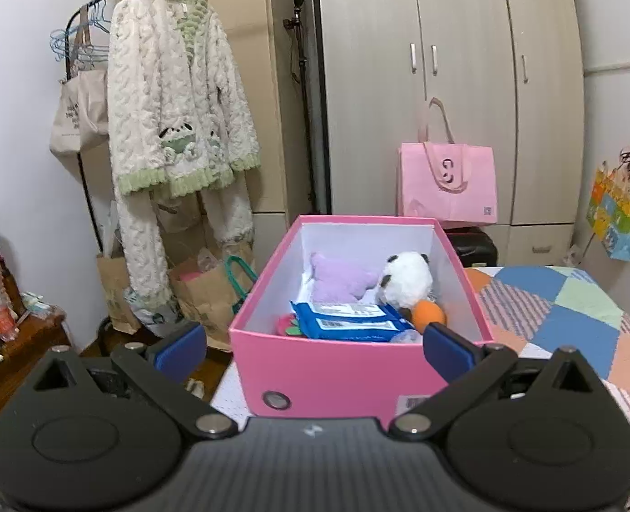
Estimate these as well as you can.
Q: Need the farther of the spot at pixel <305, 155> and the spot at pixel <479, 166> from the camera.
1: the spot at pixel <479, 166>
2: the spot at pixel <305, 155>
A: 2
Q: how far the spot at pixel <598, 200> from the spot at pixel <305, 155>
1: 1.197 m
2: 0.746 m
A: 1
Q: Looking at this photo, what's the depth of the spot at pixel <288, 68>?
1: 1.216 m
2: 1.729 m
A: 1
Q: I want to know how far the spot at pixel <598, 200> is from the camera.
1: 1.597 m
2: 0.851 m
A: 2
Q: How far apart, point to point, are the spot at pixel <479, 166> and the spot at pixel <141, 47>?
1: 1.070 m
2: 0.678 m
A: 1
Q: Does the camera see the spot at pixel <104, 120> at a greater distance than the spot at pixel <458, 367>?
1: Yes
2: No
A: 1
